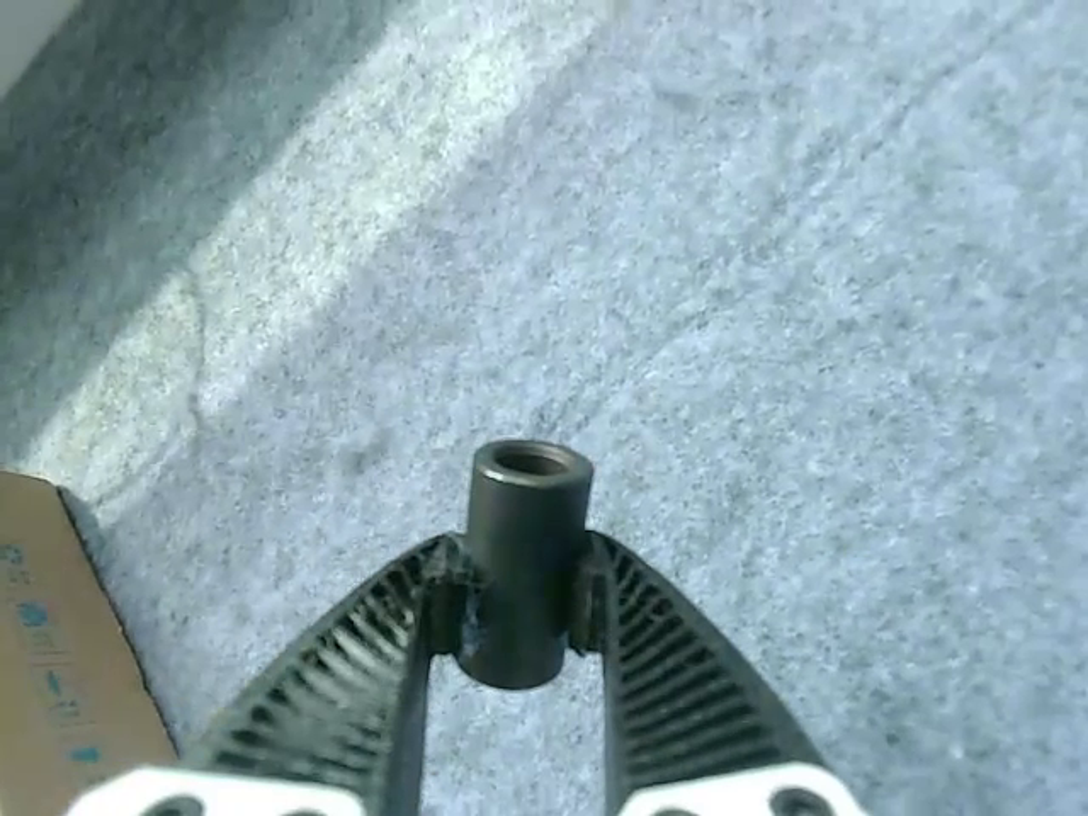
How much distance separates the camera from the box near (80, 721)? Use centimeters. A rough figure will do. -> Around 19 centimeters.
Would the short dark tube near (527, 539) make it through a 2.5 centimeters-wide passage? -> yep
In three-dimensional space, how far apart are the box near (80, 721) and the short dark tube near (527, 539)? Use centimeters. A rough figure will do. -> Just about 16 centimeters.
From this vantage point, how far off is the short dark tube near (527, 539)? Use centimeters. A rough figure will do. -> I'd estimate 10 centimeters.
